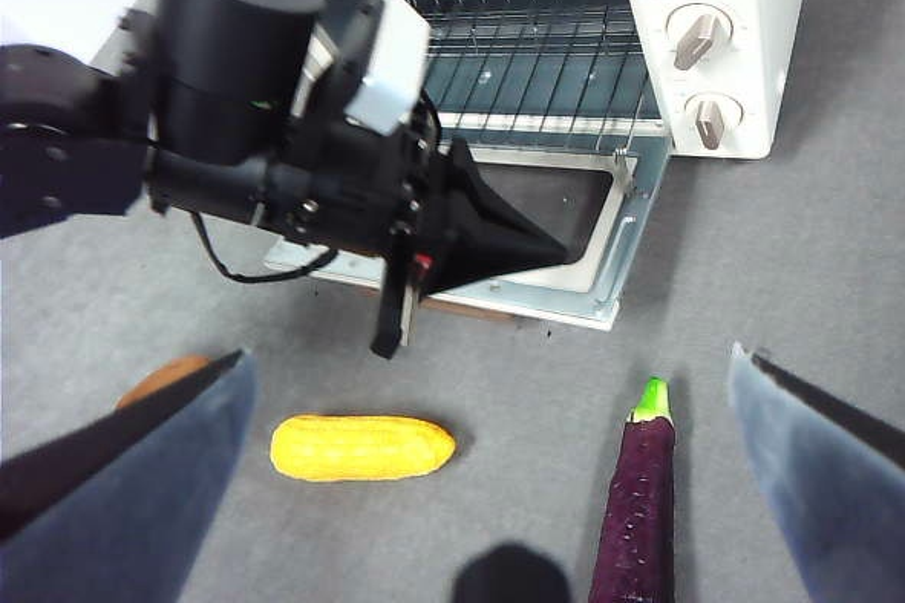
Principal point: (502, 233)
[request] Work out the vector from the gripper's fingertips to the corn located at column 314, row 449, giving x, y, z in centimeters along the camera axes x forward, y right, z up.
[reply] (32.6, -12.4, -11.8)
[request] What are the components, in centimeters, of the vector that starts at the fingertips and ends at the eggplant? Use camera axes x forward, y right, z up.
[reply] (23.2, 7.0, -14.7)
